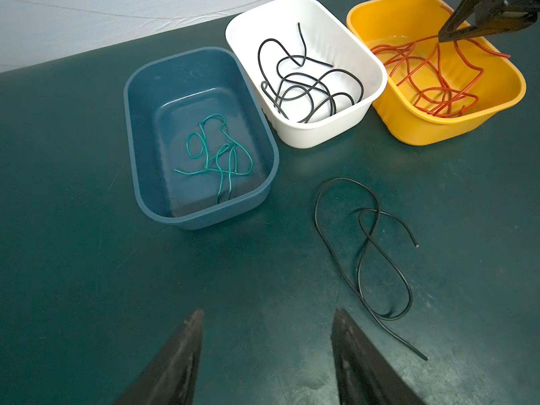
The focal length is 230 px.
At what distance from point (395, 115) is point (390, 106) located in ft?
0.045

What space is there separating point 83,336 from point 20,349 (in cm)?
6.9

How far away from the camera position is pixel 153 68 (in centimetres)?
32.1

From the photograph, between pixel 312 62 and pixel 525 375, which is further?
pixel 312 62

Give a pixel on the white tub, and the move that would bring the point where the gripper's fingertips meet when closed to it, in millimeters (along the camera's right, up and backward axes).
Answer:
(376, 80), offset (147, 202, -208)

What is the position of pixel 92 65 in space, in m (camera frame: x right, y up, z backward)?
(-0.345, 0.248, -0.421)

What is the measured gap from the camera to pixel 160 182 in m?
0.303

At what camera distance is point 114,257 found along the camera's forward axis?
0.925ft

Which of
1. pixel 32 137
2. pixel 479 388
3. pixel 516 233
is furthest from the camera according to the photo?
pixel 32 137

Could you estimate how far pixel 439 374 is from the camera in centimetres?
23.3

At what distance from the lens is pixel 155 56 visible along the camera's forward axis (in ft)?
1.399

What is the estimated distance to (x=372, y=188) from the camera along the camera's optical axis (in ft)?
1.016

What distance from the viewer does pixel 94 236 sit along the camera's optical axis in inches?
11.51

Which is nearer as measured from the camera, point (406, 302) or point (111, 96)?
point (406, 302)

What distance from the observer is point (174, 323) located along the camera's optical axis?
0.830 ft

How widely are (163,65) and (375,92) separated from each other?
0.981 ft

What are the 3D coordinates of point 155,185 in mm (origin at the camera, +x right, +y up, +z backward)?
(-147, 21, -286)

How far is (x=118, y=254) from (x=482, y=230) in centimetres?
45.2

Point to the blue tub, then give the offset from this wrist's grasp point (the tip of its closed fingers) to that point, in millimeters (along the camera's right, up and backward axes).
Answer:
[133, 140], offset (-162, 118, -172)
